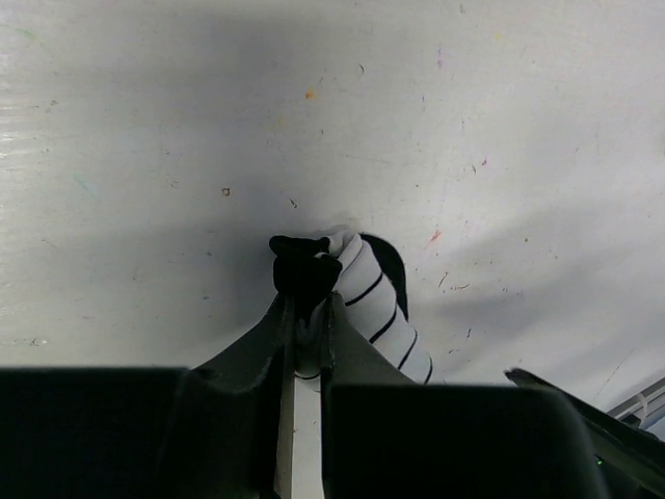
Q: Depth of the spot at pixel column 54, row 186 from the viewer?
A: 4.5 inches
Q: Camera-to-spot at pixel column 125, row 284 range?
A: 5.2 inches
Q: distance between the spot at pixel column 54, row 186 and the spot at pixel column 413, row 131?
A: 5.0 inches
Q: What is the depth value of the spot at pixel column 48, row 224?
A: 4.6 inches
Q: Could you tell me how far apart the spot at pixel column 47, row 155 and the spot at pixel column 125, row 284 really are?
A: 1.8 inches
Q: Quick one: the spot at pixel column 222, row 30 or the spot at pixel column 413, row 131, which is farther out from the camera?
A: the spot at pixel column 413, row 131
Q: What's the distance from my viewpoint to the spot at pixel column 47, row 155?
A: 4.3 inches
